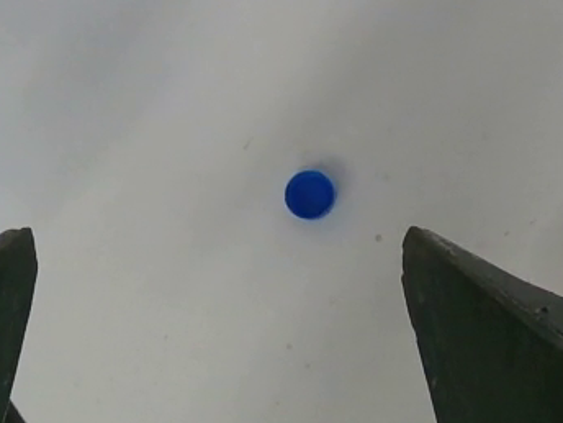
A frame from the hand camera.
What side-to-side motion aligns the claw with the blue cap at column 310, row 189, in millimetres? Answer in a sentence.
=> The horizontal offset in the image from the tool tip to the blue cap at column 310, row 189 is 56 millimetres right.
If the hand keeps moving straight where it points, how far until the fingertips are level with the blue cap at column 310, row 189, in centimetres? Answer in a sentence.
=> Projected onto the approach axis, the distance from the fingertips to the blue cap at column 310, row 189 comes to 16.2 centimetres.
